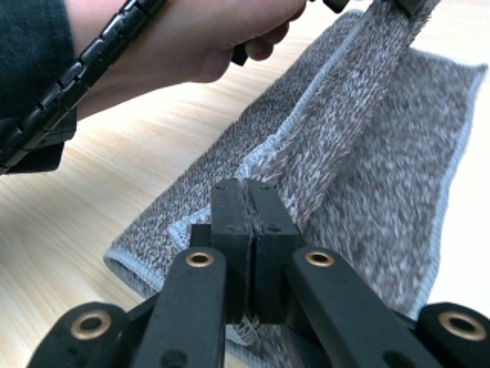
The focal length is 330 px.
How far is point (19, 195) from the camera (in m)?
0.22
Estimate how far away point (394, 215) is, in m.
0.18
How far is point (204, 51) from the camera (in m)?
0.17
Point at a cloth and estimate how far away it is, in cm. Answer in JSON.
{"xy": [349, 135], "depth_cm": 16.5}
